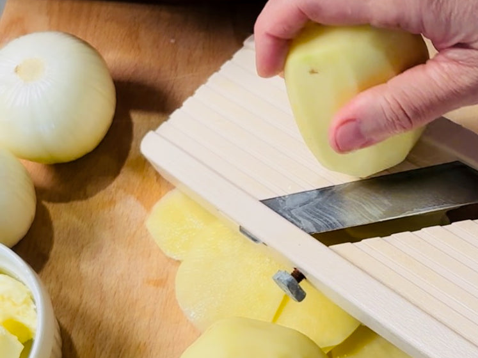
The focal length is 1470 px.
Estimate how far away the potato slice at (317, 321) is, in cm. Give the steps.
Opposite edges: (284, 296), (343, 341)
Real span ≈ 3.6 cm
Apparent span = √((343 − 284)² + (341 − 296)²) = 74 px
Distance = focal length × real span / apparent span = 1470 × 3.6 / 74 = 71.5 cm
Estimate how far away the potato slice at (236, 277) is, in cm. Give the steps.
Opposite edges: (175, 291), (283, 291)
Real span ≈ 5.3 cm
Apparent span = 283 − 175 = 108 px
Distance = focal length × real span / apparent span = 1470 × 5.3 / 108 = 72.1 cm
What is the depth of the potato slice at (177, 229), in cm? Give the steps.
Opposite edges: (200, 204), (160, 249)
Real span ≈ 3.1 cm
Apparent span = √((200 − 160)² + (249 − 204)²) = 60 px
Distance = focal length × real span / apparent span = 1470 × 3.1 / 60 = 76.0 cm
